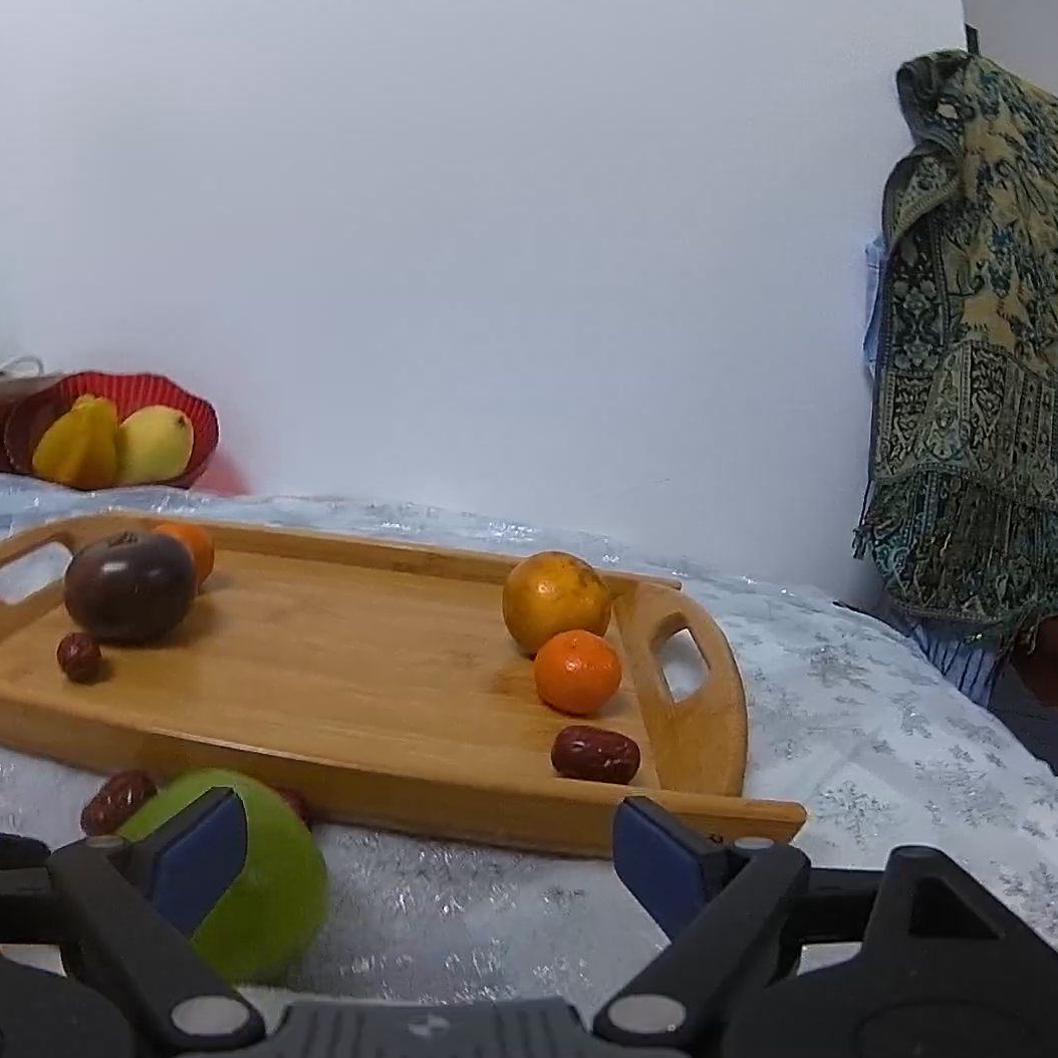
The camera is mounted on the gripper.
Q: With the large yellow-orange fruit @ (x=549, y=594) as the goal, is the required motion of the patterned shawl to the left or to the right in the image?
Options: right | left
A: left
Q: The small orange @ (x=577, y=667) doesn't move. Which way, right or left, does the patterned shawl need to travel in the image to reach it?
Options: right | left
A: left
Q: Does the small orange @ (x=577, y=667) measure wider than 1 centimetre?
Options: Yes | No
A: Yes
Q: relative to the patterned shawl, is the small orange @ (x=577, y=667) down or up in the photo
Options: up | down
A: down
Q: can you tell me if the large yellow-orange fruit @ (x=549, y=594) is down or up from the patterned shawl in the picture?
Options: down | up
A: down
Q: Versus the patterned shawl, is the small orange @ (x=577, y=667) closer or farther in camera depth?
Options: farther | closer
A: closer
Q: Tell me: is the large yellow-orange fruit @ (x=549, y=594) closer to or farther from the camera than the patterned shawl?
Options: closer | farther
A: closer
